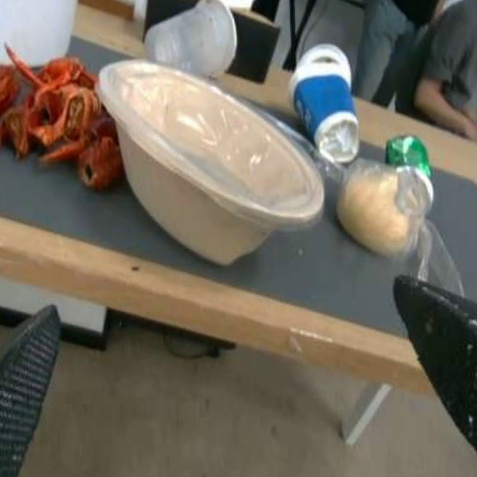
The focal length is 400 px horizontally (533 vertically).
In reality, the beige bowl is 175 millimetres wide.
The estimated depth of the beige bowl from the camera is 353 millimetres.
